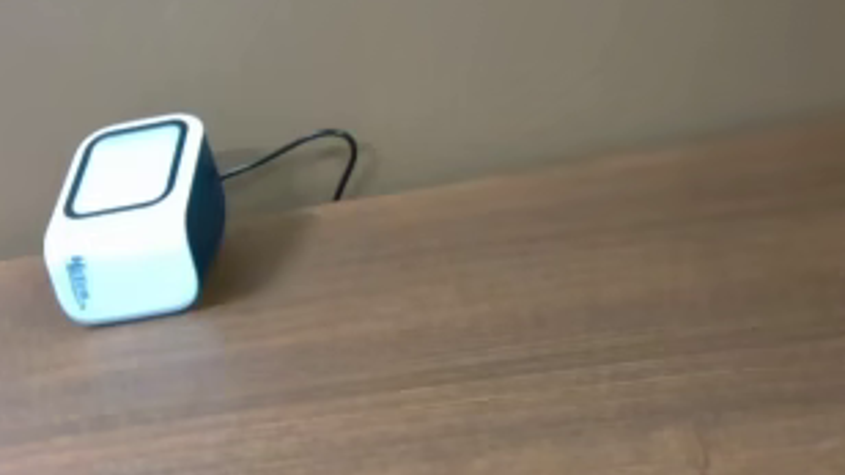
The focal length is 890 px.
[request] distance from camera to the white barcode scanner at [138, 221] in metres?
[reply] 0.524
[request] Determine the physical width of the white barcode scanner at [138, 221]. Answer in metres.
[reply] 0.107
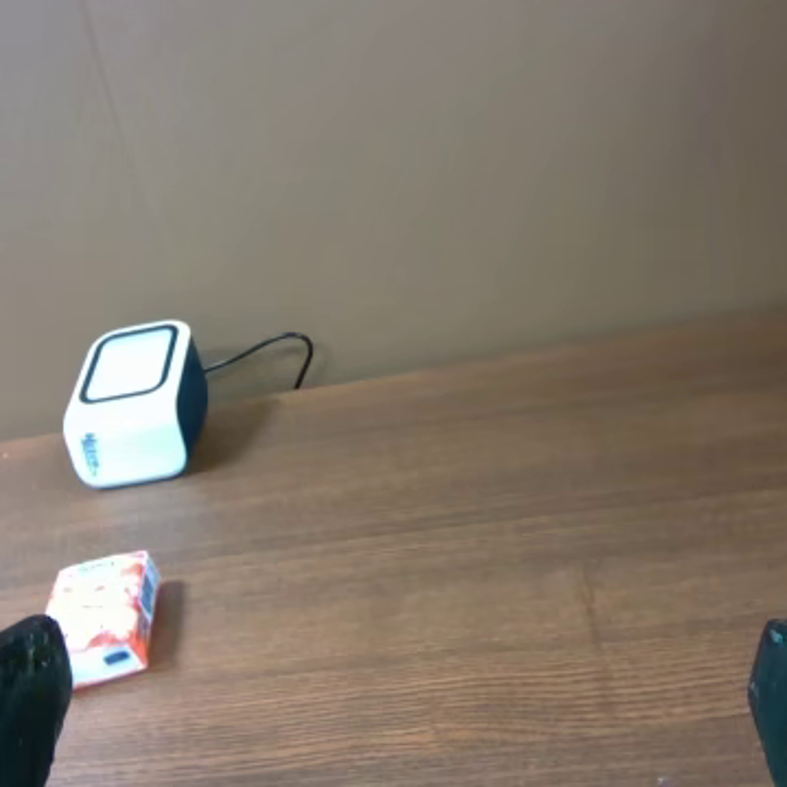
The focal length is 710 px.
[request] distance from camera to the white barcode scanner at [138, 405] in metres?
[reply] 0.525
